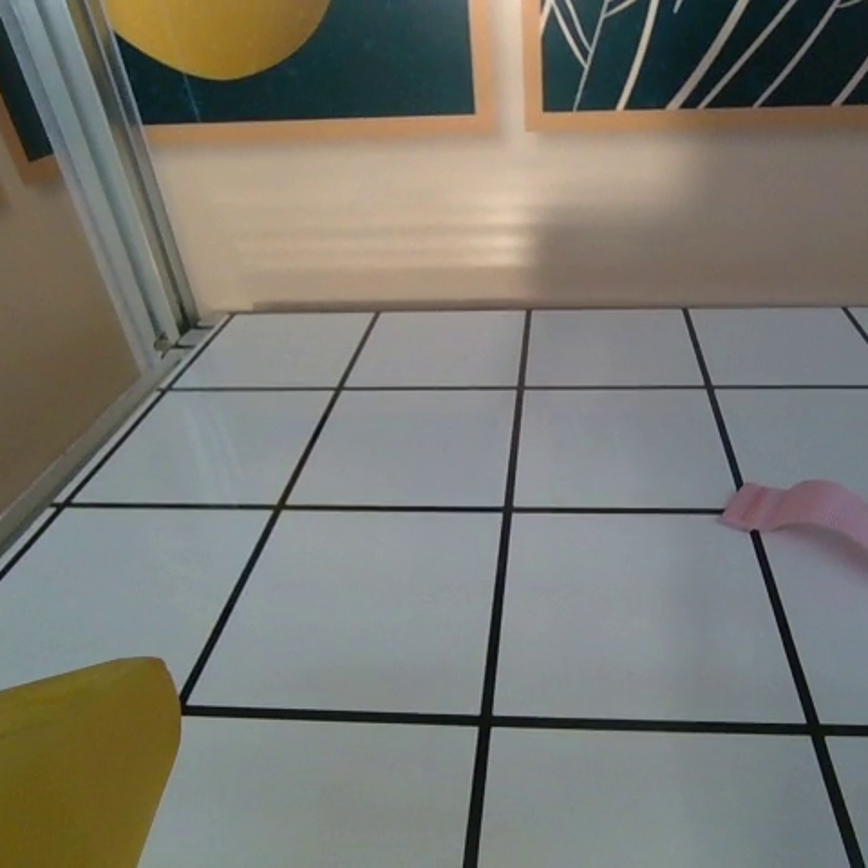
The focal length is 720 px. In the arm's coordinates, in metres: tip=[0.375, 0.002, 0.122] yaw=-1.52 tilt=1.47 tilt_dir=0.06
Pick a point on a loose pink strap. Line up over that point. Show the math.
Loose pink strap: pixel (836, 509)
Going straight down, the gripper lands: below the image
Offset right in the image ≈ 0.115 m
Offset up in the image ≈ 0.154 m
Image right, in the arm's axes = (cos(yaw), sin(yaw)) = (cos(-1.52), sin(-1.52)) = (0.051, -0.999)
Image up, in the arm's axes = (-sin(yaw), cos(yaw)) = (0.999, 0.051)
Move = offset right * image right + offset up * image up = 0.115 * (0.051, -0.999) + 0.154 * (0.999, 0.051) = (0.160, -0.107) m
Goal = tip + move = (0.375, 0.002) + (0.160, -0.107) = (0.535, -0.105) m
Length of the move = sqrt(0.160^2 + (-0.107)^2) = 0.192 m
Already lined up (within 0.02 m)? 0.192 >= 0.02, so no
